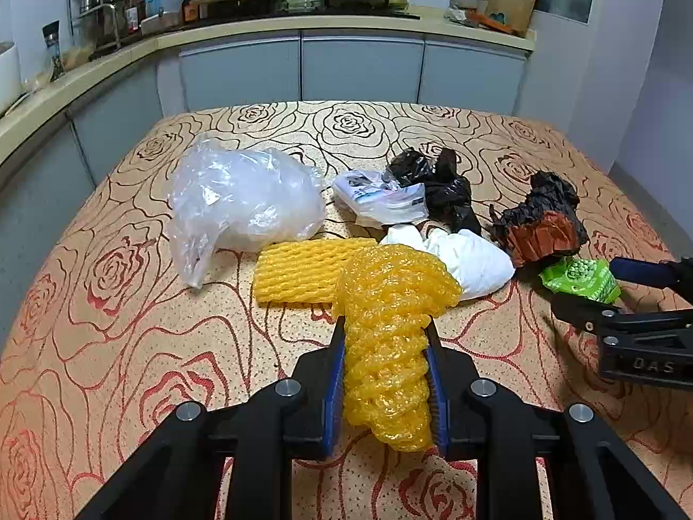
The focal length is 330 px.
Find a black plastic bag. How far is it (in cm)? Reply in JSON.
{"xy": [448, 190], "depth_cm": 23.7}
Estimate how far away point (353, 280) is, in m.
0.110
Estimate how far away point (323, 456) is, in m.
0.063
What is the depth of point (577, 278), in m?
0.202
